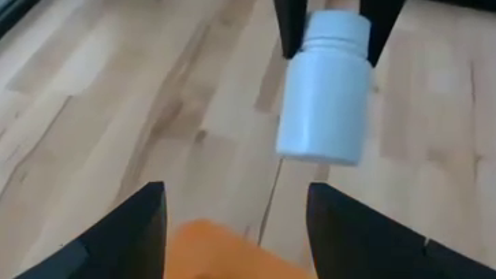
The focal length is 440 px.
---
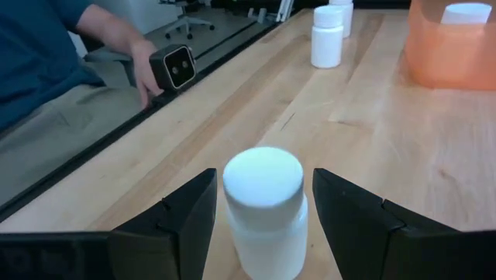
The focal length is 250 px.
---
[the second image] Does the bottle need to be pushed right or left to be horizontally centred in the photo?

left

